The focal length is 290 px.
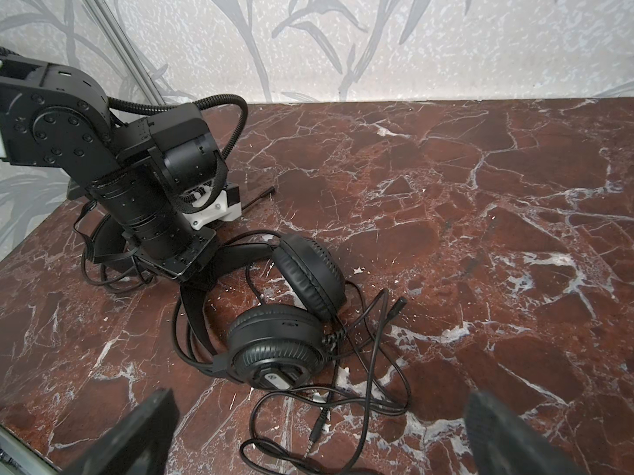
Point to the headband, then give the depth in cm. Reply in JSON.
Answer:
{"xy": [194, 316], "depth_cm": 37.6}

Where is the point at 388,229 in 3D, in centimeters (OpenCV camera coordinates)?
(10.4, -1.2, 43.0)

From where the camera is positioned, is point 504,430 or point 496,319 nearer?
point 504,430

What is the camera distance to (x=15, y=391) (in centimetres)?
40.5

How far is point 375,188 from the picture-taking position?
0.483 metres

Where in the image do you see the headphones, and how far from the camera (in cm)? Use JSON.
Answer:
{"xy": [275, 347], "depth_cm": 25.4}

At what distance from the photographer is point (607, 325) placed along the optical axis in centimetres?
30.1

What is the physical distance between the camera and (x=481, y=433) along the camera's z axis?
3.33 inches

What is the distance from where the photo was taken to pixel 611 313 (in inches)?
12.02

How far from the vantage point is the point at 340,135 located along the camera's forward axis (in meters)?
0.589

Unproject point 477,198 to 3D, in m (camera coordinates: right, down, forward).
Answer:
(0.233, -0.054, 0.428)

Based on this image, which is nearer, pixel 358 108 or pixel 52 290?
pixel 52 290

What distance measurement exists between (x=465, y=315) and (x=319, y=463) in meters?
0.212

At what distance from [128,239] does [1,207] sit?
57.5 centimetres

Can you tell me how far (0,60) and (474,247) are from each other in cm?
49.3

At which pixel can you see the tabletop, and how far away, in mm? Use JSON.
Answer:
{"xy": [543, 242], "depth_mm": 366}

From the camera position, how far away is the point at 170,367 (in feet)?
1.233

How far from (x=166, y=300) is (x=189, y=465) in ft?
0.688

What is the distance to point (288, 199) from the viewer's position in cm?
51.4

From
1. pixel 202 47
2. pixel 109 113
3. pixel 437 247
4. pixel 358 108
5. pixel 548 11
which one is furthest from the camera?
pixel 202 47
